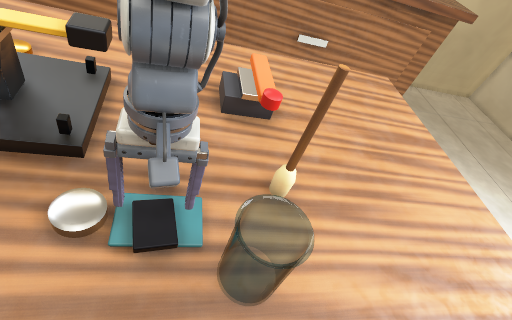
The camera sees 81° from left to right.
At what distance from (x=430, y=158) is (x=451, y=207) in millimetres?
164

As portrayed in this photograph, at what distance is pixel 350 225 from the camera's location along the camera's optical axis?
1.834 ft

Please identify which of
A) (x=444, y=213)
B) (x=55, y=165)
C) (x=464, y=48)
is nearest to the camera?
(x=55, y=165)

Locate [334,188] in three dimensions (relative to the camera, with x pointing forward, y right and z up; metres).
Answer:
(0.615, 0.162, -0.059)

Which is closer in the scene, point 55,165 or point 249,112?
point 55,165

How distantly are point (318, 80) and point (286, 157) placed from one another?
1.295ft

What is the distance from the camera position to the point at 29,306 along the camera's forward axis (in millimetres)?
342

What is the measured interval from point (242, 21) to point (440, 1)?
109.8 cm

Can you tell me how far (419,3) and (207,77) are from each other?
1.744 metres

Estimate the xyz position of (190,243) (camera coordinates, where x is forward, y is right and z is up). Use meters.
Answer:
(0.439, -0.097, -0.123)

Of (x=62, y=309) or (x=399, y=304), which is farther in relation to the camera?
(x=399, y=304)

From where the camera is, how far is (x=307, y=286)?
17.81 inches

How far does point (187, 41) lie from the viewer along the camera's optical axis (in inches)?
8.61

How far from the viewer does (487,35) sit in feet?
9.196

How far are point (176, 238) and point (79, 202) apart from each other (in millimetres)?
145

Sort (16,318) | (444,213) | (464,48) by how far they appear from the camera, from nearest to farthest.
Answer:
(16,318) < (444,213) < (464,48)

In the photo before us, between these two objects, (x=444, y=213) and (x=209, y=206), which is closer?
(x=209, y=206)

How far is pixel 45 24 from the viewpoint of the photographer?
439 millimetres

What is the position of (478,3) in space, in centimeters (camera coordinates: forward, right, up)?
(255.8, 191.3, 134.5)

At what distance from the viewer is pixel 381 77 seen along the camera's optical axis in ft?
3.532

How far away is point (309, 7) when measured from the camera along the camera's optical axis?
5.108ft

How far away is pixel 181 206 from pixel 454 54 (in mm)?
3378

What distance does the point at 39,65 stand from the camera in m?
0.578
